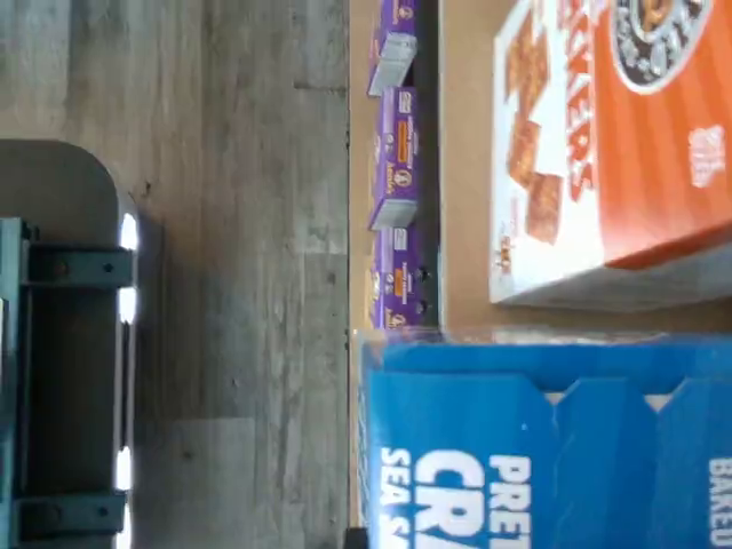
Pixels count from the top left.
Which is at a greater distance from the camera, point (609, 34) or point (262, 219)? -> Point (262, 219).
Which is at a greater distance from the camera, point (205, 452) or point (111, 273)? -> Point (205, 452).
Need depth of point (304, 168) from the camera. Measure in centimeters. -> Roughly 107.2 cm.
